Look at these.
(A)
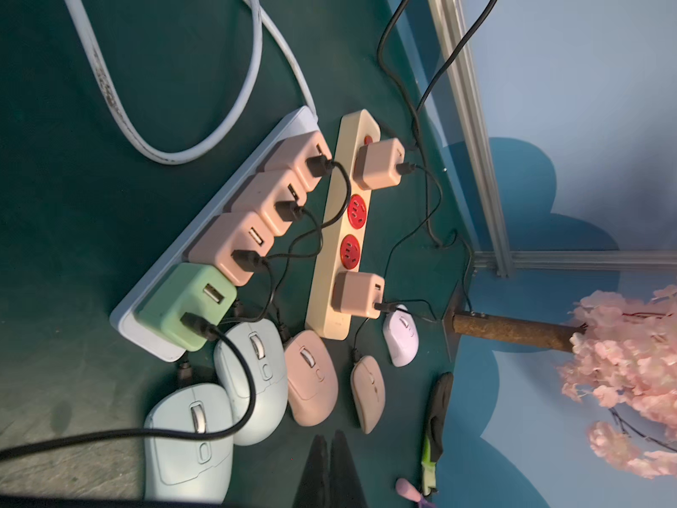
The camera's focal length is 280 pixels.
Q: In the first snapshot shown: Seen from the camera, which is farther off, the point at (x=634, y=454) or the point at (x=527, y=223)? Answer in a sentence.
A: That's the point at (x=527, y=223).
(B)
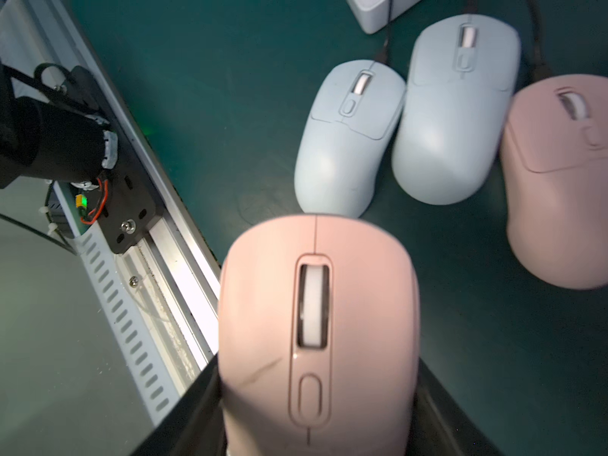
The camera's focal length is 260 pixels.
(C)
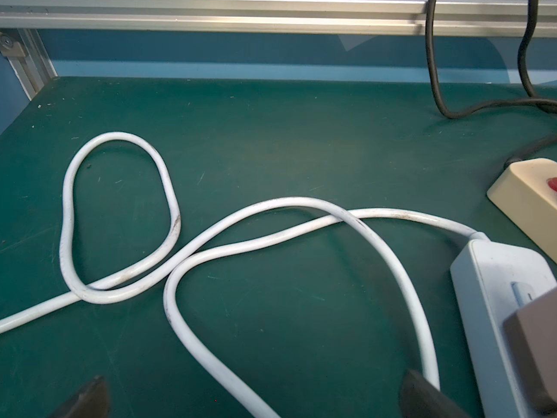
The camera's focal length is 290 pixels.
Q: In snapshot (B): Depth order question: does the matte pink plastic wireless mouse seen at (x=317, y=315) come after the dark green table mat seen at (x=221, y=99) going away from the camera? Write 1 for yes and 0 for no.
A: 0
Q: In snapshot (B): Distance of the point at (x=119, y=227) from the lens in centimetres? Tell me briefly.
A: 25.0cm, roughly.
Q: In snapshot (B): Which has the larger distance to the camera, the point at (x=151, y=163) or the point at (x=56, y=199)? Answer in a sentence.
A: The point at (x=56, y=199) is further.
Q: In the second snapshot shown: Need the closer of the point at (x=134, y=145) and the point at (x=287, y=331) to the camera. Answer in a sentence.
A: Pretty sure it's the point at (x=287, y=331).
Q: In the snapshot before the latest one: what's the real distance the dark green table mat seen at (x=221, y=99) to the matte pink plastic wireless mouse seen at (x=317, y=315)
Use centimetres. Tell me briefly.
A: Around 22.1cm.
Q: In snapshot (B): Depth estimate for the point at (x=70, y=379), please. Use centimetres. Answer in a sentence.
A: It's roughly 28.0cm from the lens.
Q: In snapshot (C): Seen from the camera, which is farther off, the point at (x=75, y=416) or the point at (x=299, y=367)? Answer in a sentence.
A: The point at (x=299, y=367) is further.
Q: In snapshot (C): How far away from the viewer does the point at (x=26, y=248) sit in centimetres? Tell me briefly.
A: About 18.8cm.
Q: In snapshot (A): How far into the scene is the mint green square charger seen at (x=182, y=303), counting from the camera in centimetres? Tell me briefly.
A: Looks like 13.9cm.
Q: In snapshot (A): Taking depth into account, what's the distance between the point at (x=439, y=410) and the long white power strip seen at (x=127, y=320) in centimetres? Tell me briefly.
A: About 64.0cm apart.
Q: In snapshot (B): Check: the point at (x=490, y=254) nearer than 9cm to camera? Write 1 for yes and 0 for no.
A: 0
